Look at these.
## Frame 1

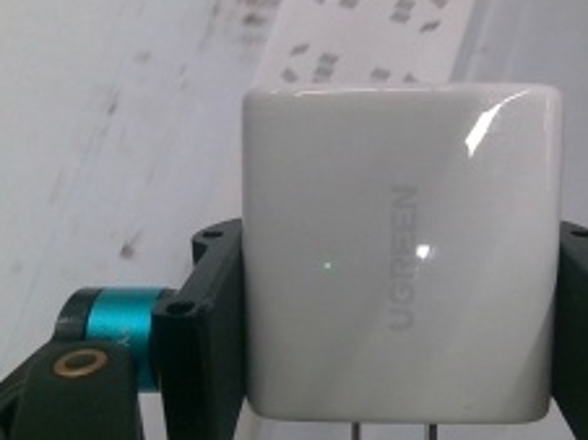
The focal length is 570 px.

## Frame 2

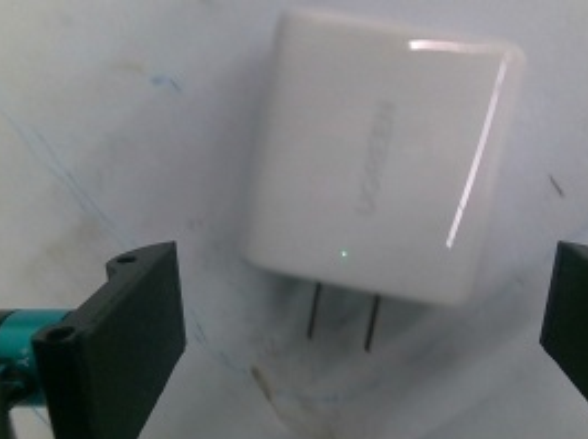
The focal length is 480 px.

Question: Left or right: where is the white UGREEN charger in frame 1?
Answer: right

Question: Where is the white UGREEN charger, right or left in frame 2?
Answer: right

